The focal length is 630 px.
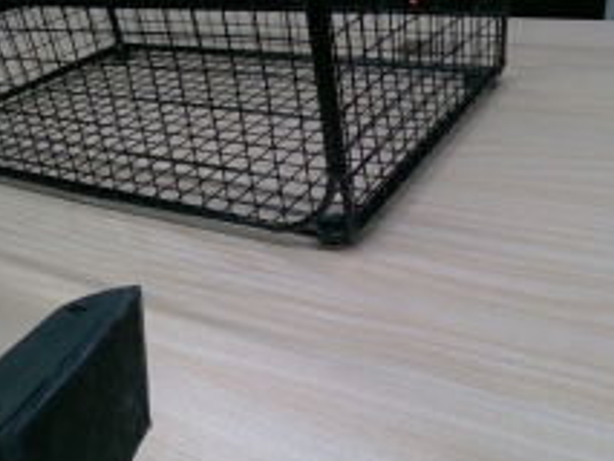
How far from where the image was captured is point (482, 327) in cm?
20.2

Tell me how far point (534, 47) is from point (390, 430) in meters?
0.34

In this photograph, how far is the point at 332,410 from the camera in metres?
0.18

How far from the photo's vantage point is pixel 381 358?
19.6 cm

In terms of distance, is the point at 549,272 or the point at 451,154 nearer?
the point at 549,272

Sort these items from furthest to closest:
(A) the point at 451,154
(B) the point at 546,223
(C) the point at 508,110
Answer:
(C) the point at 508,110, (A) the point at 451,154, (B) the point at 546,223

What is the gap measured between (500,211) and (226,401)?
142 millimetres

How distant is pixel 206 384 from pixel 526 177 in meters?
0.17

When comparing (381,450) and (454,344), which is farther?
(454,344)

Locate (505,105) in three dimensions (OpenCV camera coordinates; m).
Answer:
(0.111, -0.070, 0.352)

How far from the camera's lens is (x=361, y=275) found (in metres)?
0.23

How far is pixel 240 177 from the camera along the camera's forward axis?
12.20 inches

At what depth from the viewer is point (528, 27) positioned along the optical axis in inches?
18.27

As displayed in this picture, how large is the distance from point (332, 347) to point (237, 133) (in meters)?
0.18

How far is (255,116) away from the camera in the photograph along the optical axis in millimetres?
377

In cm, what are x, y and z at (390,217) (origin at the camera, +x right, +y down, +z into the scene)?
(3.6, -0.5, 26.6)

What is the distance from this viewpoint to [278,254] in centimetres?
25.2

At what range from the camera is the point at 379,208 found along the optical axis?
0.26 m

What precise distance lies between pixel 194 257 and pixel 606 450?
0.17 metres

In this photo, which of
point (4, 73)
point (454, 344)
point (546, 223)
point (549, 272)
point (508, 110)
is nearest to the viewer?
point (454, 344)

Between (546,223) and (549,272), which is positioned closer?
(549,272)

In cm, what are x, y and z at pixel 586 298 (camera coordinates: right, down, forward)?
(9.5, 2.3, 20.8)

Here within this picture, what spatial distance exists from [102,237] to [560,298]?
192 millimetres
